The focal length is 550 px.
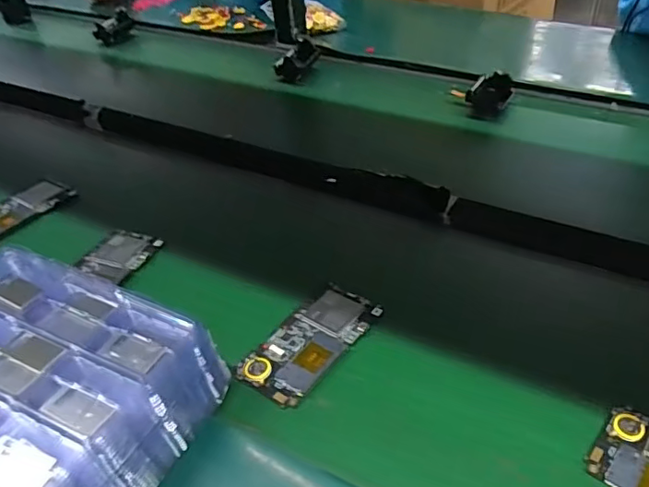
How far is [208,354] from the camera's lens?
394 mm

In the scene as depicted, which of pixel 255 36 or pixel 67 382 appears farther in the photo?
pixel 255 36

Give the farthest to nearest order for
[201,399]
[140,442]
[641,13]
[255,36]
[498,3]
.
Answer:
[498,3], [255,36], [641,13], [201,399], [140,442]

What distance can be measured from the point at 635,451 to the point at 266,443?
0.833 ft

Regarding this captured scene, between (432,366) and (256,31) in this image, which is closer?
(432,366)

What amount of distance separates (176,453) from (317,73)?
0.678m

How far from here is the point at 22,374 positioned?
0.382 meters

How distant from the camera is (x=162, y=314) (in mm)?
403

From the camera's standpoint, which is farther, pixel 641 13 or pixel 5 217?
pixel 641 13

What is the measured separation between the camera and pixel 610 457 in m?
0.342

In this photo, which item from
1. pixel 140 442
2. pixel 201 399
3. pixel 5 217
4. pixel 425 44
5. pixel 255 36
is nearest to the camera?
pixel 140 442

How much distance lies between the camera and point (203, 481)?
36.9cm

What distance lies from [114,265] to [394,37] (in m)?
1.018

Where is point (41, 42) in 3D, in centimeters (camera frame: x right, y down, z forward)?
(-60.9, -43.4, 130.0)

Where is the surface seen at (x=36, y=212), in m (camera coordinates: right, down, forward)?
(-0.322, -0.033, 0.662)

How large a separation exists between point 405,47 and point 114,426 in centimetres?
124.1

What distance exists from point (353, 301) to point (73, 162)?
583 mm

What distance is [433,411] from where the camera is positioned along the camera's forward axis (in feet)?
1.256

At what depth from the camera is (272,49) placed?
995mm

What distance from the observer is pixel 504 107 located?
0.743 meters

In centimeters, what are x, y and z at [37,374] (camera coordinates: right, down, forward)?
(-18.8, 8.8, 37.9)

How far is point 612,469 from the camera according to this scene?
1.101ft

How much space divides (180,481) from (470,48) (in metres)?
1.283
